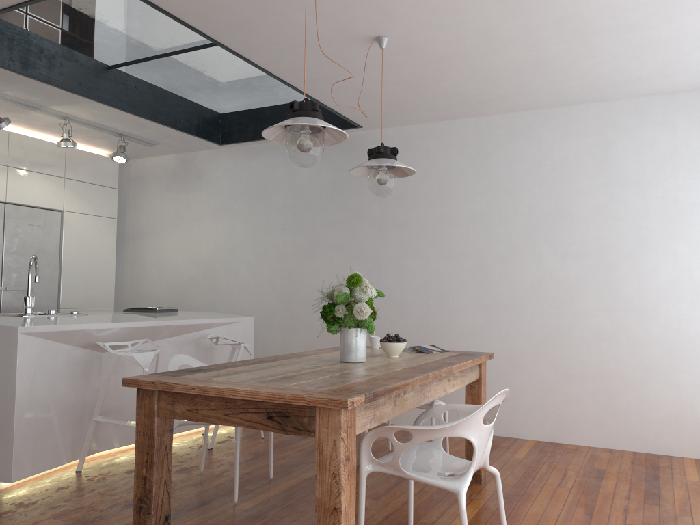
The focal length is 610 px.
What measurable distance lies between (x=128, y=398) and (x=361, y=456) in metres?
2.28

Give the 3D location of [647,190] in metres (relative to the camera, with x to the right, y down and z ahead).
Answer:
(2.10, -0.51, 4.27)

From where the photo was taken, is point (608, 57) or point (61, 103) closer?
point (608, 57)

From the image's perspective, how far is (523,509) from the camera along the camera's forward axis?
3.03 meters

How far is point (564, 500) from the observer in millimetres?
3184

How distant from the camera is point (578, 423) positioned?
4.39 metres

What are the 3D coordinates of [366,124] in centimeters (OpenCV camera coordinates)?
(14, -116, 513)

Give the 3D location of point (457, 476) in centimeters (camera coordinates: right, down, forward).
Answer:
(41, 83, 233)

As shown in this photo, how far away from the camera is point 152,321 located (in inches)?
161

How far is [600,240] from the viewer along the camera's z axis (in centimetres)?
439

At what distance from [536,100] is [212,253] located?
10.9ft

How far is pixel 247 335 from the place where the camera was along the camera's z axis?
504 cm

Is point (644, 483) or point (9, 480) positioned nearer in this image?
point (9, 480)

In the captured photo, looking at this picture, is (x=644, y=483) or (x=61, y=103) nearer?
(x=644, y=483)

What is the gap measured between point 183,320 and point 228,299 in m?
1.52

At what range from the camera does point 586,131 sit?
4.48 m

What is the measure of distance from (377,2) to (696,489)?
3.15 metres

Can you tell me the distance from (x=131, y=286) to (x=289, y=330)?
203 cm

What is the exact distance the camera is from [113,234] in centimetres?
620

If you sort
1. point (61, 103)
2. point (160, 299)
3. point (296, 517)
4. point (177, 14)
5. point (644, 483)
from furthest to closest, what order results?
point (160, 299) → point (61, 103) → point (644, 483) → point (177, 14) → point (296, 517)

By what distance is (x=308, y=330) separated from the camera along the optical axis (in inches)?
215

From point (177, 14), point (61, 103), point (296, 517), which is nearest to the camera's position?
point (296, 517)

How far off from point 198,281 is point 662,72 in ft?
14.3
